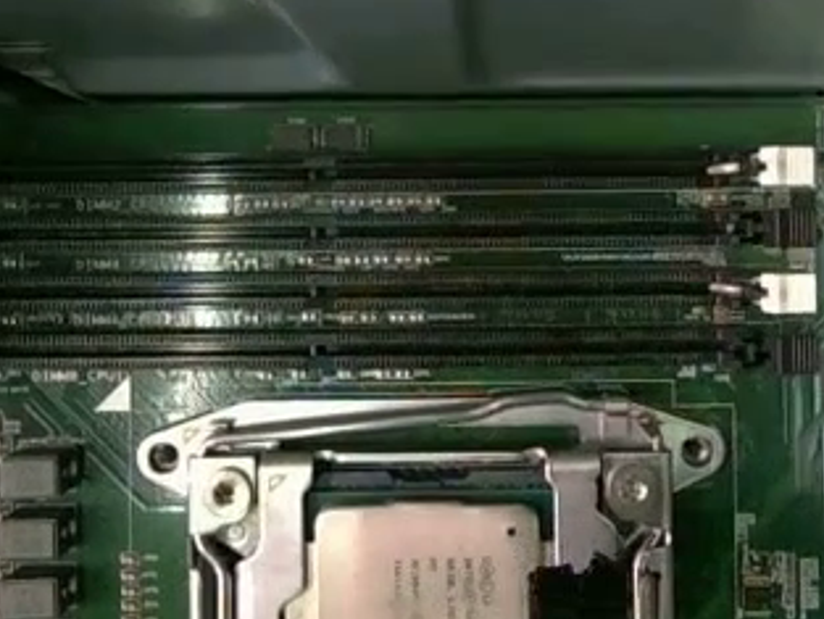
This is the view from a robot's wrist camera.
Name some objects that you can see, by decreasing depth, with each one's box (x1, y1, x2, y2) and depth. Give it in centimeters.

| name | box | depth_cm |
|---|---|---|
| silver screw | [611, 466, 656, 508] | 17.9 |
| silver screw | [211, 469, 253, 527] | 17.9 |

